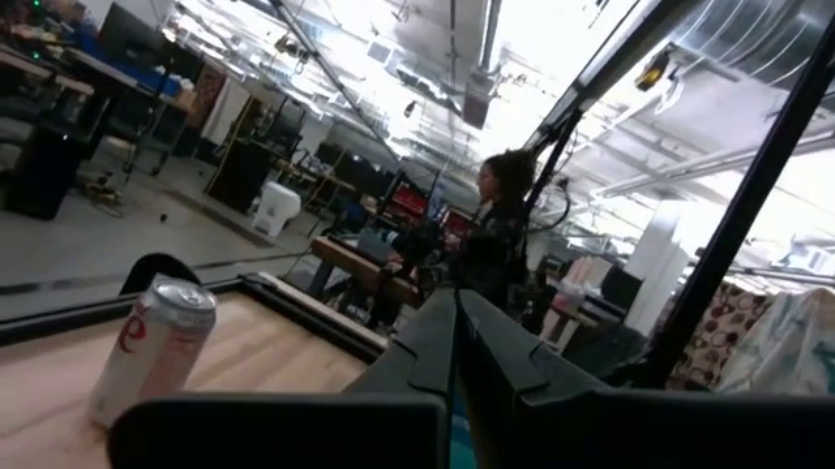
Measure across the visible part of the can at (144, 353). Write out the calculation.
Actual span ≈ 6.4 cm
Endpoints: (116, 339), (188, 375)
Span in the image = √((188 − 116)² + (375 − 339)²) = 80 px
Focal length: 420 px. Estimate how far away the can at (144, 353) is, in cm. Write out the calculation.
Depth = focal length × actual span ÷ span in the image = 420 × 6.4 ÷ 80 = 33.6 cm
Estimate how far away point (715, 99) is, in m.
3.319
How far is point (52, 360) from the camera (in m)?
0.393
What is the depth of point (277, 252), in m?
4.834
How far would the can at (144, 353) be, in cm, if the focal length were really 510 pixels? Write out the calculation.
Depth = focal length × actual span ÷ span in the image = 510 × 6.4 ÷ 80 = 40.8 cm
